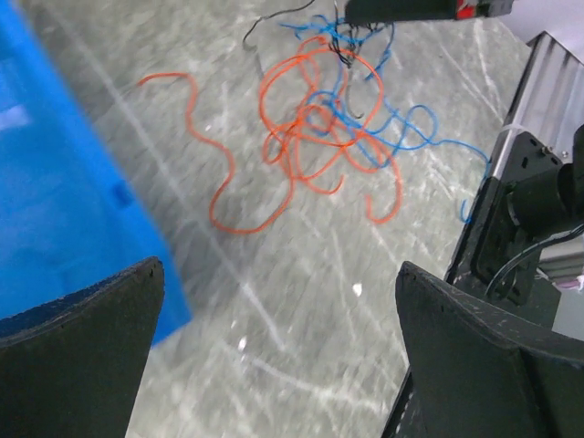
Estimate the camera's range to pixel (209, 231). -> About 30.0 cm from the camera.
distance camera pixel (539, 170) -> It's 44.4 cm away.
How much is the distance from pixel (454, 99) to pixel (539, 170)? -> Around 12.7 cm.
